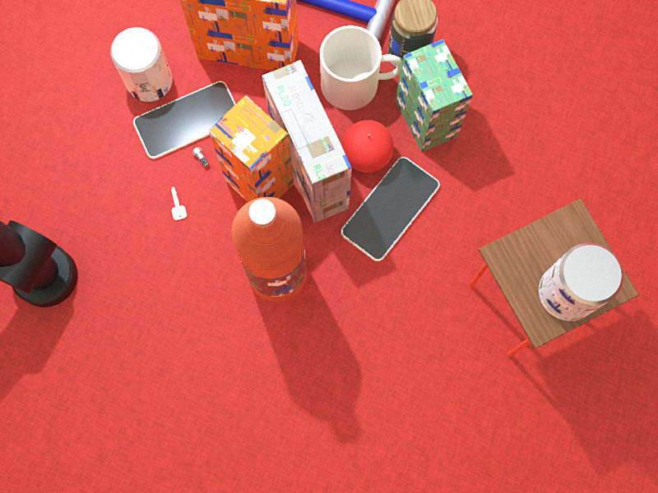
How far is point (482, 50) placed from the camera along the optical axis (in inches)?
55.25

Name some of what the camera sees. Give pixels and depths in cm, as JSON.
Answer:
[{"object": "bottle", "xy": [271, 247], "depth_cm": 105.0}, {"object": "box", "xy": [433, 94], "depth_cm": 121.4}]

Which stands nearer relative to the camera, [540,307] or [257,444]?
[540,307]

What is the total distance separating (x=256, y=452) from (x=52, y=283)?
1.260 feet

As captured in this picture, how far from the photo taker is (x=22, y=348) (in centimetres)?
127.8

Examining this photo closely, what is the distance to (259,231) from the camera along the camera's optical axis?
1.029 metres

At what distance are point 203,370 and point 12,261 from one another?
30.9cm

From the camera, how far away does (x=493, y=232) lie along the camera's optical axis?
52.13 inches

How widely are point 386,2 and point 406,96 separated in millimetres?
192

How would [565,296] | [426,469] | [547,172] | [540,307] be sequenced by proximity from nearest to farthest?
[565,296], [540,307], [426,469], [547,172]

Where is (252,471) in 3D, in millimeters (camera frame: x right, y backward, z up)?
(-109, -1232, -319)

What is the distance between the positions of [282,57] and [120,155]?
0.969 ft

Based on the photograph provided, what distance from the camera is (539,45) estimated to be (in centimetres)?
140.6

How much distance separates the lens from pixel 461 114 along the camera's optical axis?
4.170 feet

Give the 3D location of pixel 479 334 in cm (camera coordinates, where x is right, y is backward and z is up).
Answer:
(22.3, -128.3, -12.9)

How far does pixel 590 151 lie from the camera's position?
1.358 meters

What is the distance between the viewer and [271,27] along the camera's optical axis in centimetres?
125.9

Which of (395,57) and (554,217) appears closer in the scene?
(554,217)
